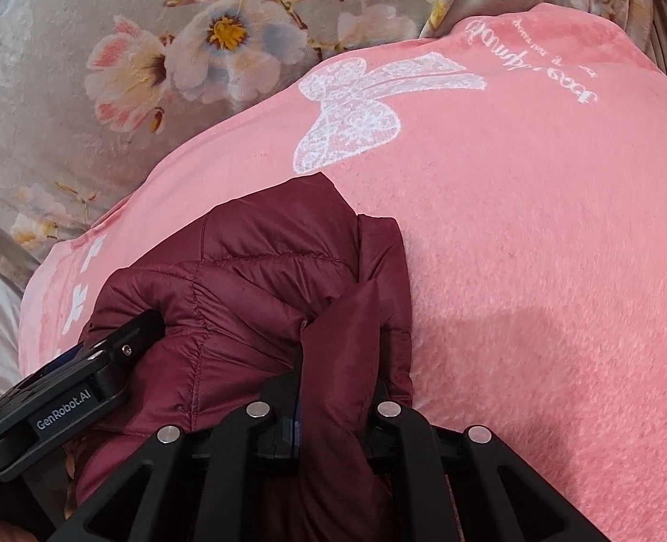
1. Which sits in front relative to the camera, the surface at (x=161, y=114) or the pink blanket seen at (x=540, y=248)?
Pretty sure it's the pink blanket seen at (x=540, y=248).
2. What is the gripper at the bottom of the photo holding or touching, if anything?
A maroon quilted garment.
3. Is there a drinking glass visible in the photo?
No, there is no drinking glass visible in the photo.
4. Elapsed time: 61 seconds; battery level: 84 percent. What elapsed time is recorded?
The recorded elapsed time is 61 seconds.
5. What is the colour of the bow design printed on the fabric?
White.
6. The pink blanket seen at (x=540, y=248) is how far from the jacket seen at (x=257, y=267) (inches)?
About 5 inches apart.
